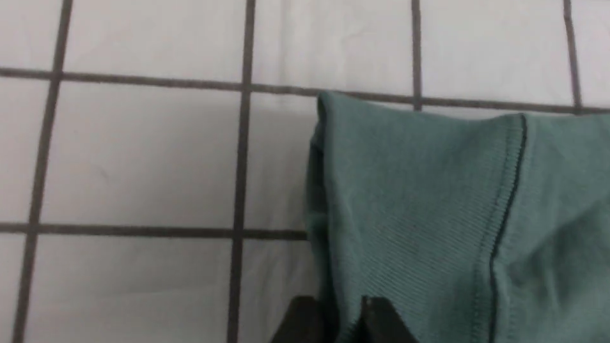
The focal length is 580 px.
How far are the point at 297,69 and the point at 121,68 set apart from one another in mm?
46

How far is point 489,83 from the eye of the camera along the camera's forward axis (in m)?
0.162

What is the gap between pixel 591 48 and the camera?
16.9 centimetres

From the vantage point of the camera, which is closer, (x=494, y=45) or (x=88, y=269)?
(x=88, y=269)

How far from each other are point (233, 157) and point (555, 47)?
99mm

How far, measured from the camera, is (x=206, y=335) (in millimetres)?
135

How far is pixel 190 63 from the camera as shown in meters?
0.156

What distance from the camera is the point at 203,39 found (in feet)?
0.520

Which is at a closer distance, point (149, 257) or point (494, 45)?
point (149, 257)

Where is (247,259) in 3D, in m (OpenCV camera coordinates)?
(-0.014, 0.022, 0.141)

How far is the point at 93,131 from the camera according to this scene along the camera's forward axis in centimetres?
14.7

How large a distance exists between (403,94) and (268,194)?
4.7 cm

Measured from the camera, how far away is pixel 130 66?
15.4 cm

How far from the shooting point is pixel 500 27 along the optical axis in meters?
0.168

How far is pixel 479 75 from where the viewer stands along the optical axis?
163 mm

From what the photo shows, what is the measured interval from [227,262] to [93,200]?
0.117 feet

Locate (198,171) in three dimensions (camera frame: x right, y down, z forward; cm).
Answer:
(-2.7, 0.0, 14.7)

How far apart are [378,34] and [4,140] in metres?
0.101

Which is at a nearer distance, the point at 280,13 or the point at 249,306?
the point at 249,306

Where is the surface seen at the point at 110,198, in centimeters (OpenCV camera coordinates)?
(-4.7, 0.7, 14.3)

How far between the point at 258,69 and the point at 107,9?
0.139 ft
